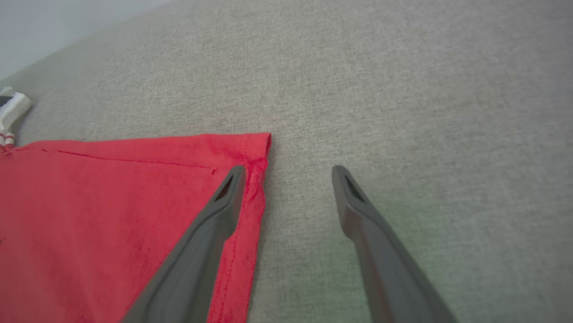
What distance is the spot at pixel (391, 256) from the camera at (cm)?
It's 6.3 cm away.
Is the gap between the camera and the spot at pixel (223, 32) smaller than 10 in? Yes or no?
yes
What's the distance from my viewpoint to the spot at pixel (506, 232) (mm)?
Estimated at 96 mm.
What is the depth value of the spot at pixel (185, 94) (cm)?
Maybe 17.5 cm.
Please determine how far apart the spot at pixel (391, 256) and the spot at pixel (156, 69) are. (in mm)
Close to 232 mm.
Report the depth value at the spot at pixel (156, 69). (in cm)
20.0 cm, roughly.
